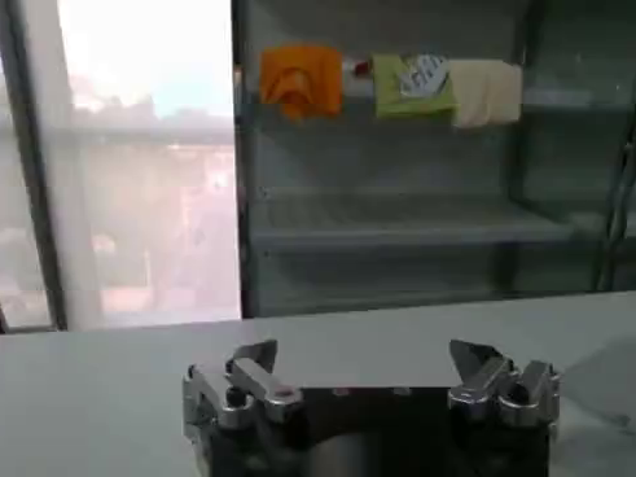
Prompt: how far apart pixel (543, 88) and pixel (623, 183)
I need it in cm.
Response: about 33 cm

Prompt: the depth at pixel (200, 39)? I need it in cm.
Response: about 148 cm

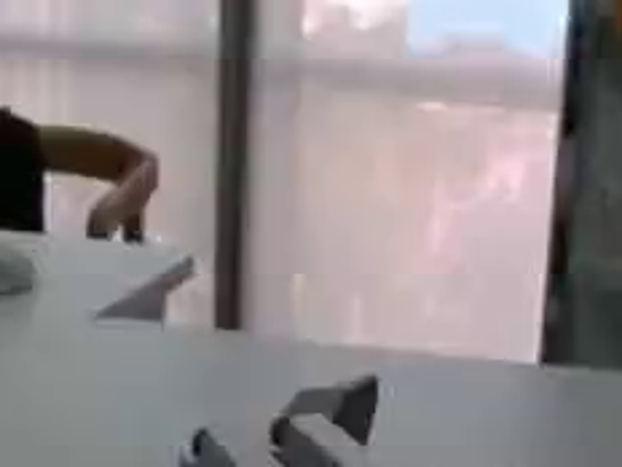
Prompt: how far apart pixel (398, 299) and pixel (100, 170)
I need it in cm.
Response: about 66 cm

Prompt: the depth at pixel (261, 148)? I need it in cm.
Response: about 198 cm

